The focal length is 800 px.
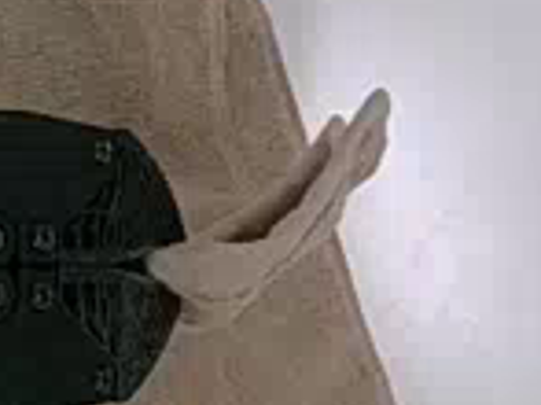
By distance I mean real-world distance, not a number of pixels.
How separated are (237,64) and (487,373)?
0.254 m

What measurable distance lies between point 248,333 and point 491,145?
188mm

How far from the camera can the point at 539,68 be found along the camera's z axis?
469 mm

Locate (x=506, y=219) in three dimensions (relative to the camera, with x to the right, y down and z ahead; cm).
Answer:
(14.4, 0.9, 47.1)

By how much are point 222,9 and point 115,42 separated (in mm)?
46

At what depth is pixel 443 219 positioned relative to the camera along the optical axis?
1.456ft

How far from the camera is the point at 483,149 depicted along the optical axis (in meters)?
0.454

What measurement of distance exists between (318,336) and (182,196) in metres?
0.100

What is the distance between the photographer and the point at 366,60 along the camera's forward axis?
40.6 centimetres

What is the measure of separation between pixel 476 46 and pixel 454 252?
117 mm

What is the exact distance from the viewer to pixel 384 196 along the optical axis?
1.379 ft

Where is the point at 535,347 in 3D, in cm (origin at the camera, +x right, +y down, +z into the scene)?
(17.4, 9.5, 50.0)

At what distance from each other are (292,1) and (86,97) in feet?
0.365

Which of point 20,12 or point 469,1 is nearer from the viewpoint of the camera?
point 20,12

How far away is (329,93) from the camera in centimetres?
39.7

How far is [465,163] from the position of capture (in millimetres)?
448

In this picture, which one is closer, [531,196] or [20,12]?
[20,12]

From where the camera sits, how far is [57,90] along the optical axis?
319 mm

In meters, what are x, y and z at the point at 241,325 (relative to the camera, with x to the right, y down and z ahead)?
(-0.011, 0.056, 0.366)

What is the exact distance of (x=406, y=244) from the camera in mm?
432
